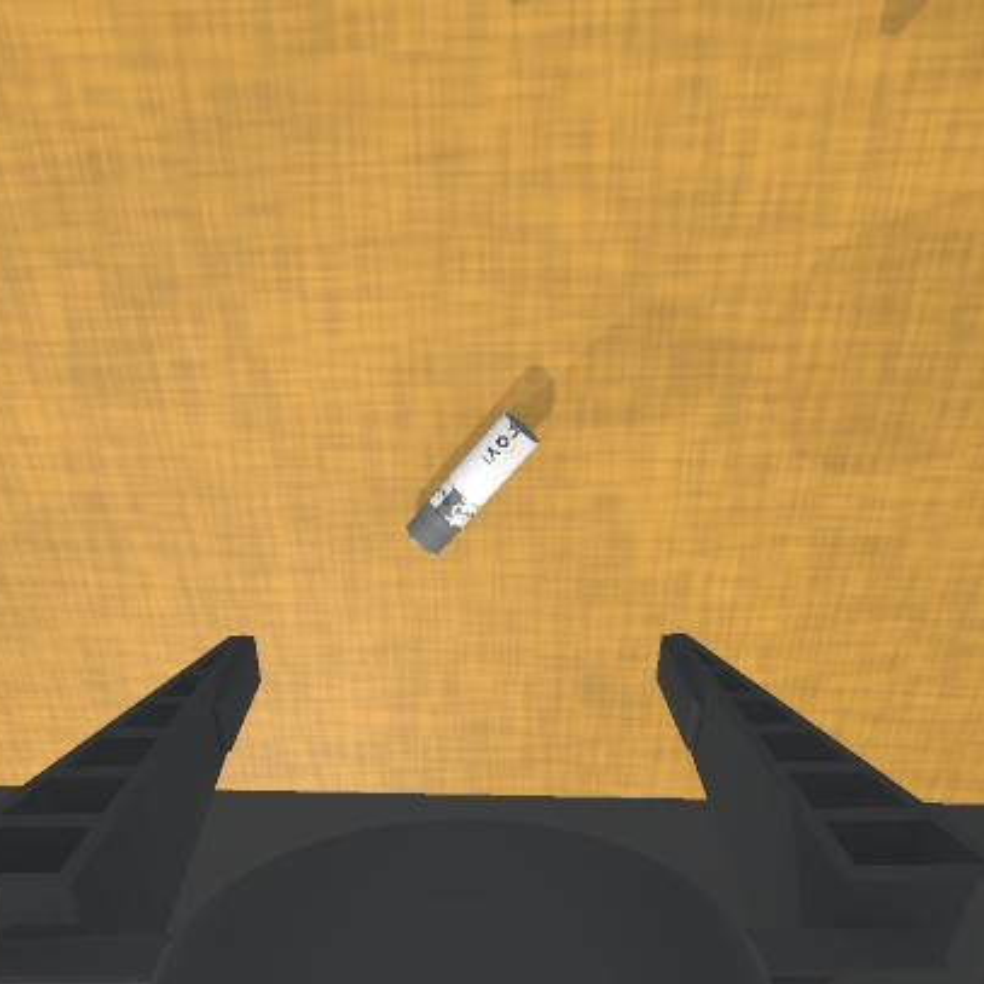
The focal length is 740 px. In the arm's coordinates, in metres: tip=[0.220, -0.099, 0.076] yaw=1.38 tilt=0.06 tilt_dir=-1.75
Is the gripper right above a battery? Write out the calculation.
Battery: at (472, 484)
Spot straight below the gripper: (475, 502)
Offset right in the picture ≈ -0.001 m
Offset up in the picture ≈ 0.007 m
Picture right, in the arm's axes = (cos(yaw), sin(yaw)) = (cos(1.38), sin(1.38)) = (0.190, 0.982)
Picture up, in the arm's axes = (-sin(yaw), cos(yaw)) = (-0.982, 0.190)
Move = offset right · picture right + offset up · picture up = -0.001 · (0.190, 0.982) + 0.007 · (-0.982, 0.190) = (-0.007, 0.000) m
Target = tip + move = (0.220, -0.099) + (-0.007, 0.000) = (0.213, -0.099) m
Length of the move = √((-0.007)² + 0.000²) = 0.007 m
Lined up (within 0.02 m)? 0.007 < 0.02, so yes
